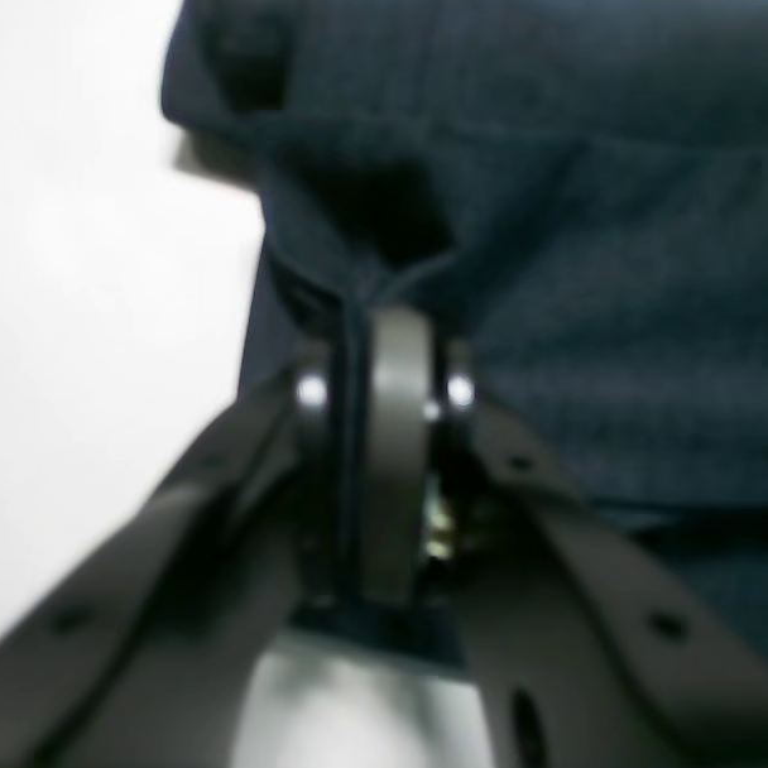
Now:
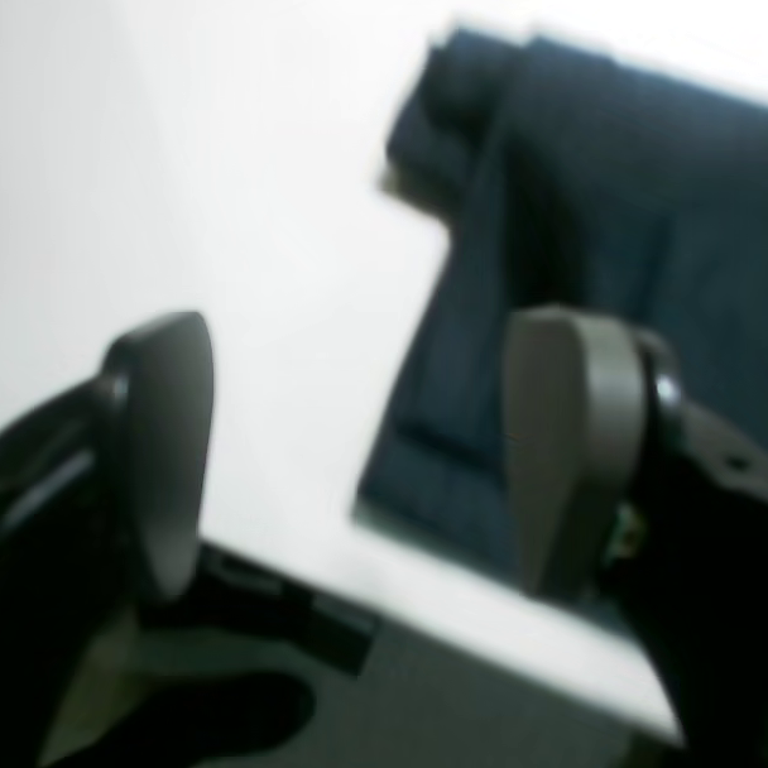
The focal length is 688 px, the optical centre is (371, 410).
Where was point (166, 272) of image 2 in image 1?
out of view
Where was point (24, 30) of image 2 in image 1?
out of view
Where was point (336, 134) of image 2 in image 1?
out of view
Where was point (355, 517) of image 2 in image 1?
out of view
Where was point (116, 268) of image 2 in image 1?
out of view
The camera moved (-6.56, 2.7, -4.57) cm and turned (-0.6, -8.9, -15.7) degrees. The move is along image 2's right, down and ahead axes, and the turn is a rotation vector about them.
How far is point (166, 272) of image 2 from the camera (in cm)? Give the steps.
Same point in image 1: out of view, so can't triangulate
Depth by eye ≈ 20.8 cm
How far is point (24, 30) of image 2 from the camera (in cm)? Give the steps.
Same point in image 1: out of view, so can't triangulate
Depth by eye ≈ 22.8 cm
